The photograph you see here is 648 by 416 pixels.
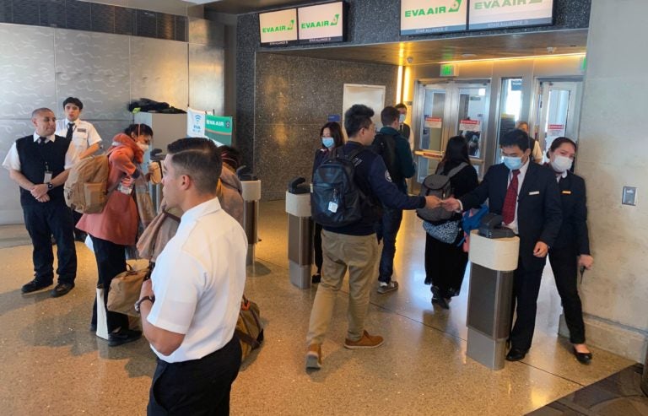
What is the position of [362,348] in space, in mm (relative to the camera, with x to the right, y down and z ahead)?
(277, 1010, 4082)

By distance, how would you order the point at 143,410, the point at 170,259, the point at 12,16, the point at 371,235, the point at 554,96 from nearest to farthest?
the point at 170,259 → the point at 143,410 → the point at 371,235 → the point at 12,16 → the point at 554,96

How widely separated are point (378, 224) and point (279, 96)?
16.0 ft

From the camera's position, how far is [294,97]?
385 inches

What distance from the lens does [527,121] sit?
9.29 metres

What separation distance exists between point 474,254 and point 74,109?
5.07 meters

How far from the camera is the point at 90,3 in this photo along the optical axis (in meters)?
7.97

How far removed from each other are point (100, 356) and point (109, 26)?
5.86 m

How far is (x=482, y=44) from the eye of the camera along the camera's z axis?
23.5 feet

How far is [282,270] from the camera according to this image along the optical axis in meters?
5.92

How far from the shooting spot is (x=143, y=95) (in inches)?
338

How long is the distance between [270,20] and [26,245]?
4590mm

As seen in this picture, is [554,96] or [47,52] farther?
[554,96]

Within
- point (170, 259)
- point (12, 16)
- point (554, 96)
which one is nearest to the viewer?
point (170, 259)

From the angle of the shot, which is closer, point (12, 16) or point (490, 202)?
point (490, 202)

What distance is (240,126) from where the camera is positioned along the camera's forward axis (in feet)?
31.7

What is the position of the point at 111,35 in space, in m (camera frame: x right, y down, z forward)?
(-3.06, -2.49, 8.16)

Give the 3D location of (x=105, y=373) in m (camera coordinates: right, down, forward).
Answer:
(-1.40, 1.06, 3.63)

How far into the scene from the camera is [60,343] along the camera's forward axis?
4043mm

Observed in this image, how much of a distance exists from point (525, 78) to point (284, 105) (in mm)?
3984

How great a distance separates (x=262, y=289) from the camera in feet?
17.4

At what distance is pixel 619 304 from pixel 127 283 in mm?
3395

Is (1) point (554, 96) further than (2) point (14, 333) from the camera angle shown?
Yes
